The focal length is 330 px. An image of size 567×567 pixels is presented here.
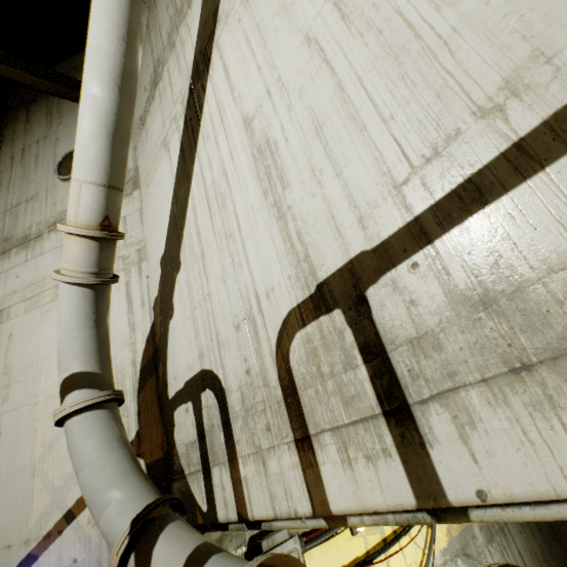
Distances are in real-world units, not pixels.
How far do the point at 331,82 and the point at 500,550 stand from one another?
8.98 metres

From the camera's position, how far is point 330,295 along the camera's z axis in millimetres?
2240

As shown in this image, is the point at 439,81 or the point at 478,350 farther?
the point at 439,81

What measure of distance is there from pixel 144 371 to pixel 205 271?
2.01 metres

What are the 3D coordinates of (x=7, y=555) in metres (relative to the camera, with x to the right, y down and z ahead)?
(-3.53, 3.47, 4.49)

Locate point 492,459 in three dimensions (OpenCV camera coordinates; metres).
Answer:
(0.92, 0.77, 1.44)

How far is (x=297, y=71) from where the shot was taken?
266 cm

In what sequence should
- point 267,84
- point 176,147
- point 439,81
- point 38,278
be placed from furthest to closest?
point 38,278, point 176,147, point 267,84, point 439,81

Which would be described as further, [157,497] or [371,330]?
[157,497]

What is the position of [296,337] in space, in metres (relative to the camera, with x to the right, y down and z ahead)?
(0.10, 0.40, 2.49)

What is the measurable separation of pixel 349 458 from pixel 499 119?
6.63 feet

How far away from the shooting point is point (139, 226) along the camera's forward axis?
575cm

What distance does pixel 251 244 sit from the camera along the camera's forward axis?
3.05 meters

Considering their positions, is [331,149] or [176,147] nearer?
[331,149]

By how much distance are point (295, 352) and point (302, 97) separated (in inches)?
79.6

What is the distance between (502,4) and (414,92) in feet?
1.66

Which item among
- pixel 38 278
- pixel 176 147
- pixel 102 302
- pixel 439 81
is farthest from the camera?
pixel 38 278

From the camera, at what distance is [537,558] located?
7.20m

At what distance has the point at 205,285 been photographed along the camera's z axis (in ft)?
12.3

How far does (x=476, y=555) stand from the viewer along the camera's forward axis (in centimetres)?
620

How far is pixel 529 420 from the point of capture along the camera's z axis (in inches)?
52.8

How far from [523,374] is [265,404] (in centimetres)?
190

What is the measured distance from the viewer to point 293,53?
107 inches
